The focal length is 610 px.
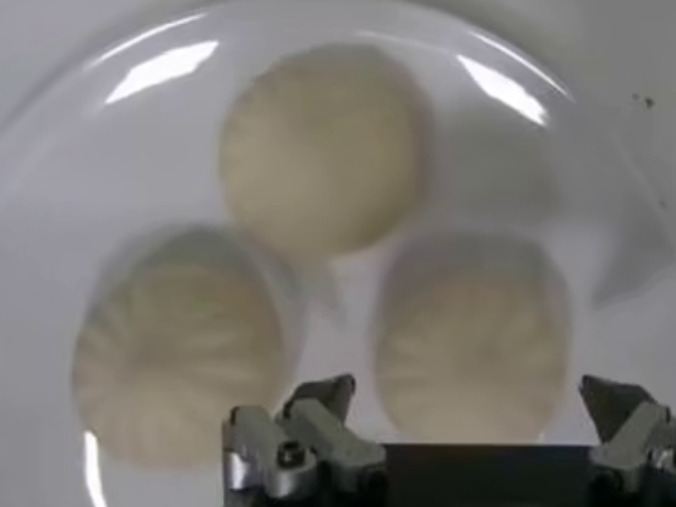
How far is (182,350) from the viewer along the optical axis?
0.780ft

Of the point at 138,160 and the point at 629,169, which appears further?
the point at 138,160

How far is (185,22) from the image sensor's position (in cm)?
25.4

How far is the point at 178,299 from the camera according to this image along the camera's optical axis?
0.252 metres

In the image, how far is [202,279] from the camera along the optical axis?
0.259 metres

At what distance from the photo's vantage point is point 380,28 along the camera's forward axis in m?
0.246

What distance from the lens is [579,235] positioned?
253mm

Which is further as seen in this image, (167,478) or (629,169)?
(167,478)

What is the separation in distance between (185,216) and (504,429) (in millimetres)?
163

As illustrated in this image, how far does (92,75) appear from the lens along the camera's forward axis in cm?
25.8

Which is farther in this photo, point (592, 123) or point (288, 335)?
point (288, 335)

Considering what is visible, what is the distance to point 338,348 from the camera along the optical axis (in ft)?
0.872

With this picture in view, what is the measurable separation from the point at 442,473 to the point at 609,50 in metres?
0.211

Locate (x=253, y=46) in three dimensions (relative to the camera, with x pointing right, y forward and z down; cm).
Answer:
(-3.3, 25.5, -8.4)

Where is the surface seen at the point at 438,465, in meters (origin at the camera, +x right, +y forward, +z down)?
(0.026, 0.155, 0.055)

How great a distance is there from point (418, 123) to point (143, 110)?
11.2 cm

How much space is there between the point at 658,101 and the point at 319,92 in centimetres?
15.5

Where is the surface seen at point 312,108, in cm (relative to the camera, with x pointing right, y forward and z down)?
(-1.0, 25.8, -6.0)

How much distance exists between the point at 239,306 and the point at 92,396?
0.060 metres

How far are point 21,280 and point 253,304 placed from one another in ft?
0.306

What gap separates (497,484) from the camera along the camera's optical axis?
14.6 centimetres
